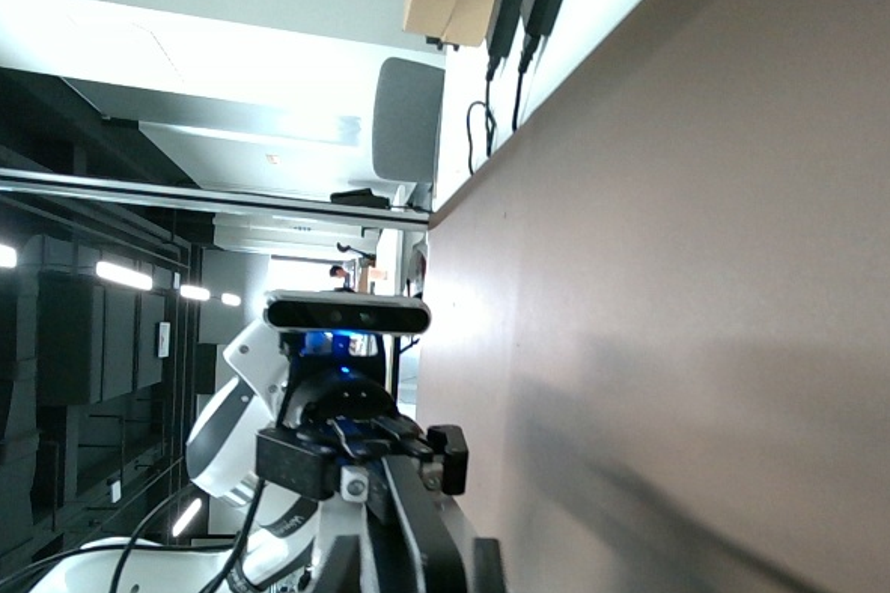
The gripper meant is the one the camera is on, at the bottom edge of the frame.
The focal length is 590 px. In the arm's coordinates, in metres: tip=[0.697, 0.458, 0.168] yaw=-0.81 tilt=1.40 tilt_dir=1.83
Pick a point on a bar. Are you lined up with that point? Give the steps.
Bar: pixel (423, 523)
Going straight down, the gripper lands at: (417, 571)
Gap right in the image ≈ 0.011 m
Gap up in the image ≈ 0.012 m
Image right, in the arm's axes = (cos(yaw), sin(yaw)) = (cos(-0.81), sin(-0.81)) = (0.689, -0.724)
Image up, in the arm's axes = (-sin(yaw), cos(yaw)) = (0.724, 0.689)
Move = gap right × image right + gap up × image up = 0.011 × (0.689, -0.724) + 0.012 × (0.724, 0.689) = (0.016, 0.000) m
Goal = tip + move = (0.697, 0.458) + (0.016, 0.000) = (0.713, 0.458) m
Length of the move = √(0.016² + 0.000²) = 0.016 m
Lined up (within 0.02 m)? 0.016 < 0.02, so yes
